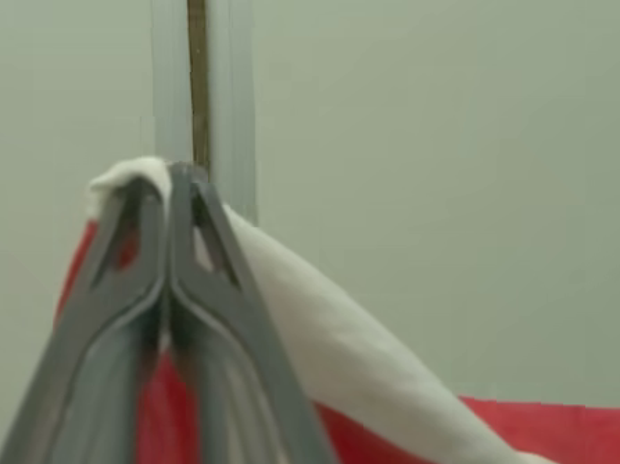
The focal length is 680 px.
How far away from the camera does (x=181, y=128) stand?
0.491 metres

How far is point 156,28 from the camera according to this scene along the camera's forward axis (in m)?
0.473

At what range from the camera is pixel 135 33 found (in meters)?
0.466

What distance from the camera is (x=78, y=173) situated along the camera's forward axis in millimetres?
464

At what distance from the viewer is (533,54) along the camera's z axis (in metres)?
0.621

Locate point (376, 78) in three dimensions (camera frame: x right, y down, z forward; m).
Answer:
(0.053, -0.125, 0.560)

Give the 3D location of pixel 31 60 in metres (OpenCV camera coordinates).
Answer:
(-0.190, -0.119, 0.435)

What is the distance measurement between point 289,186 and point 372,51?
0.129 m

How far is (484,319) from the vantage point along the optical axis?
2.077ft

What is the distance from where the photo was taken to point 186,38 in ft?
1.591

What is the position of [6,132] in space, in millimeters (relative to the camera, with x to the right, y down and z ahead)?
(-207, -68, 435)

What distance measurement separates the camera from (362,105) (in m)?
0.558

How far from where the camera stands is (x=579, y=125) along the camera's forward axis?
64.9 cm
